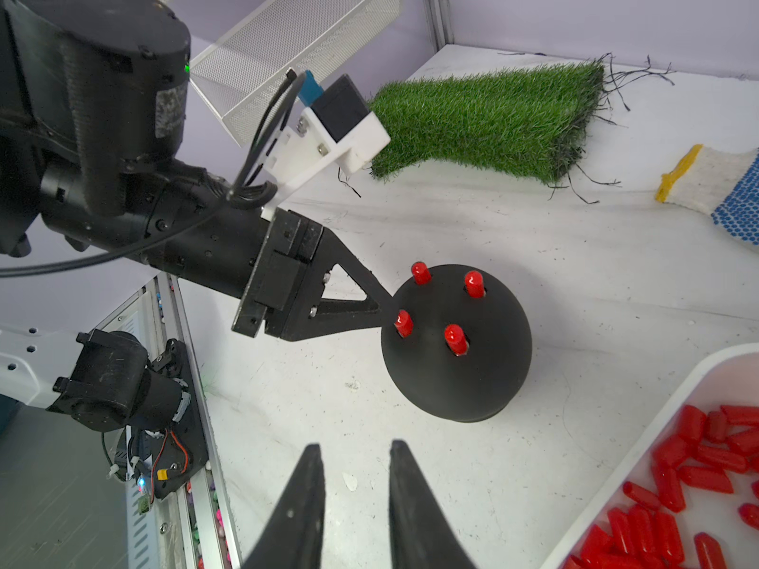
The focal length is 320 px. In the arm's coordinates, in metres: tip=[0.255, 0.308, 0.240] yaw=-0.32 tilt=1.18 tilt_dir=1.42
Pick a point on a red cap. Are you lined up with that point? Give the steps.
Red cap: at (456, 340)
Where the gripper would land if lowered straight down: (457, 520)
Offset right in the image: about 0.032 m
Offset up in the image: about 0.080 m
Image right, in the arm's axes = (cos(yaw), sin(yaw)) = (cos(-0.32), sin(-0.32)) = (0.949, -0.315)
Image up, in the arm's axes = (-sin(yaw), cos(yaw)) = (0.315, 0.949)
Move = offset right * image right + offset up * image up = 0.032 * (0.949, -0.315) + 0.080 * (0.315, 0.949) = (0.056, 0.066) m
New position = tip + move = (0.255, 0.308) + (0.056, 0.066) = (0.311, 0.374) m
Distance to move = sqrt(0.056^2 + 0.066^2) = 0.087 m
Lined up (within 0.02 m)? 0.087 >= 0.02, so no
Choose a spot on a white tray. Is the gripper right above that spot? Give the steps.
White tray: at (722, 374)
Where the gripper would land if lowered straight down: (457, 520)
Offset right in the image: about 0.183 m
Offset up in the image: about 0.064 m
Image right, in the arm's axes = (cos(yaw), sin(yaw)) = (cos(-0.32), sin(-0.32)) = (0.949, -0.315)
Image up, in the arm's axes = (-sin(yaw), cos(yaw)) = (0.315, 0.949)
Move = offset right * image right + offset up * image up = 0.183 * (0.949, -0.315) + 0.064 * (0.315, 0.949) = (0.194, 0.003) m
New position = tip + move = (0.255, 0.308) + (0.194, 0.003) = (0.449, 0.311) m
Distance to move = sqrt(0.194^2 + 0.003^2) = 0.194 m
Lined up (within 0.02 m)? 0.194 >= 0.02, so no
